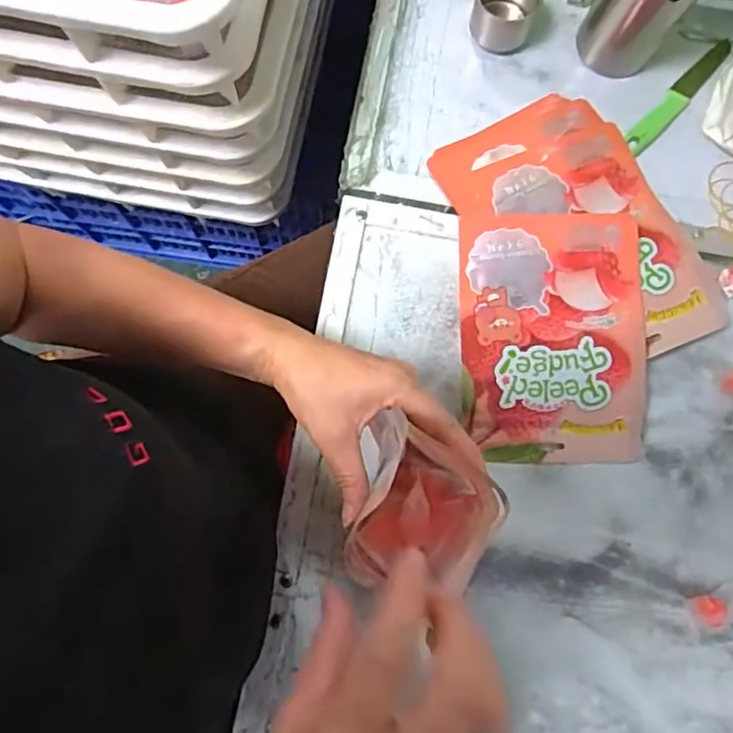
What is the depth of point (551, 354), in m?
0.506
